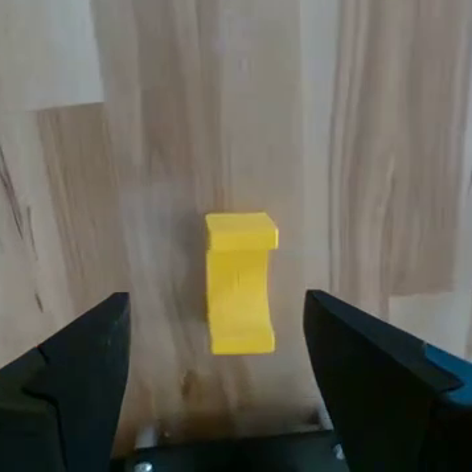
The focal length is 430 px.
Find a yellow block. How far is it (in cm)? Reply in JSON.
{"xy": [242, 233], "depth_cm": 19.1}
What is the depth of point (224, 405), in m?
0.249
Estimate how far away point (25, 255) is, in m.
0.217
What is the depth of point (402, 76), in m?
0.192
